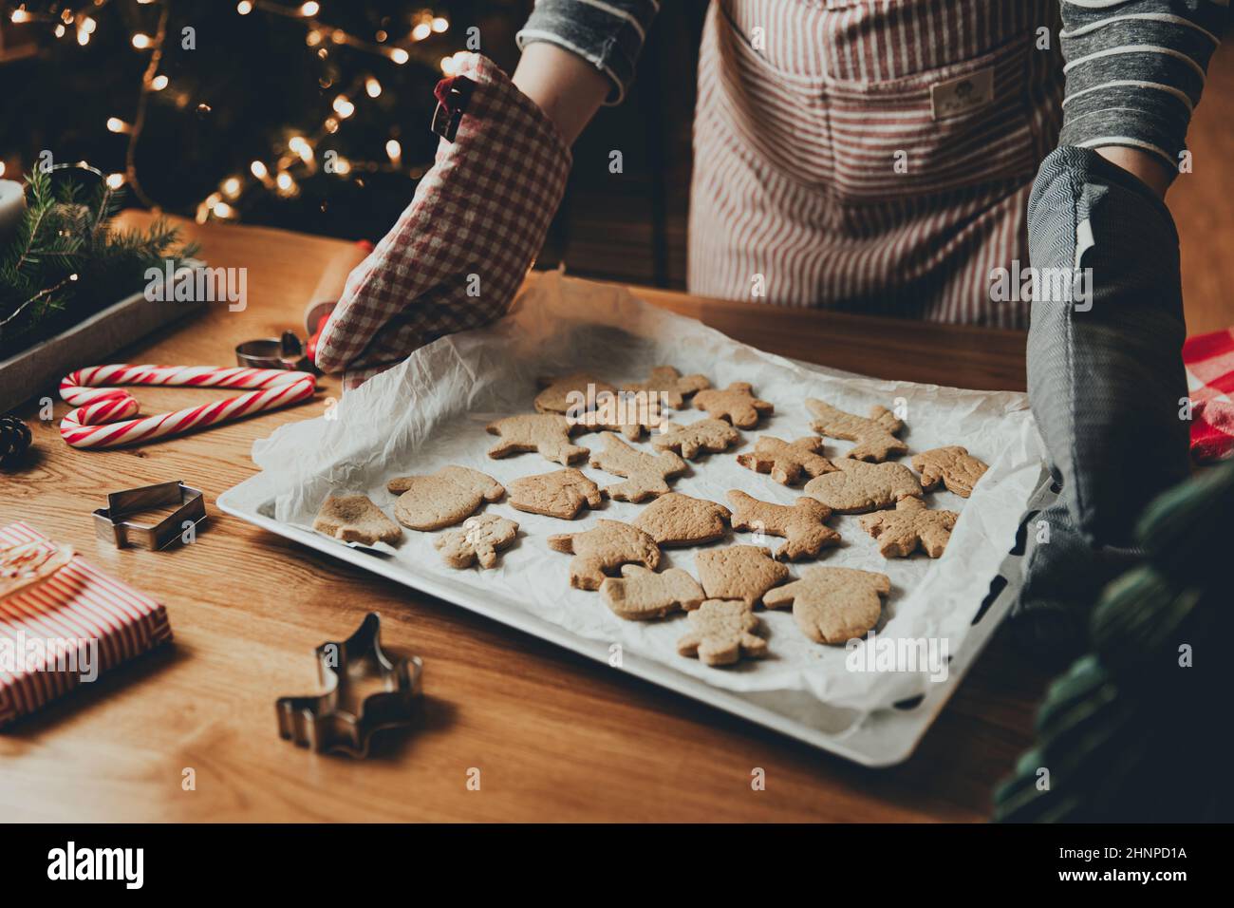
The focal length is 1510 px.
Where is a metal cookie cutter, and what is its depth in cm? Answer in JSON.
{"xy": [338, 701], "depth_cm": 68.9}
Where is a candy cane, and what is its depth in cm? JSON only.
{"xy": [204, 415], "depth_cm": 93.0}
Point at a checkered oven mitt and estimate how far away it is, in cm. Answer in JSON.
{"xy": [455, 229], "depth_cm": 94.0}
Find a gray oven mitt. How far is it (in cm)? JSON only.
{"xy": [1097, 388], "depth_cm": 67.7}
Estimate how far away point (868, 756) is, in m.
0.649
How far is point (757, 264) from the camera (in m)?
1.151
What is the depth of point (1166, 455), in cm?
66.6
